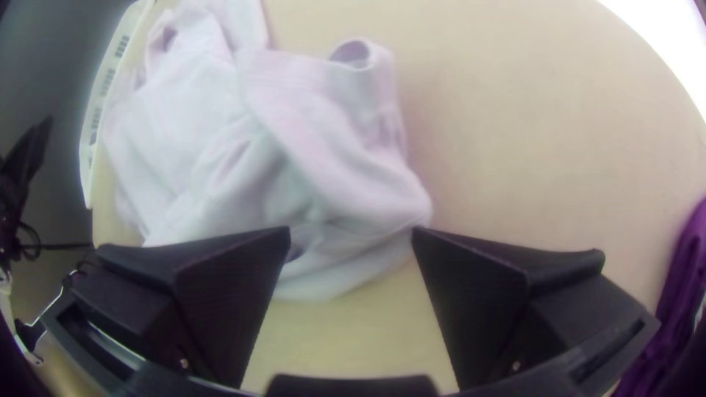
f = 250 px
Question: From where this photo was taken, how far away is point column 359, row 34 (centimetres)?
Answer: It's about 16.8 centimetres away.

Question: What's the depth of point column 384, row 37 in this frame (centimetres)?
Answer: I'd estimate 16.2 centimetres.

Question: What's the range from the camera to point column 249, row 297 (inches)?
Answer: Approximately 2.4 inches.

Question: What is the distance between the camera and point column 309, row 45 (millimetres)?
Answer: 180 millimetres.

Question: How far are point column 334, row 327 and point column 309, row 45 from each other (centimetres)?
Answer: About 21.5 centimetres, straight-line.

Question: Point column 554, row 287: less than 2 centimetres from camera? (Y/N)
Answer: N.

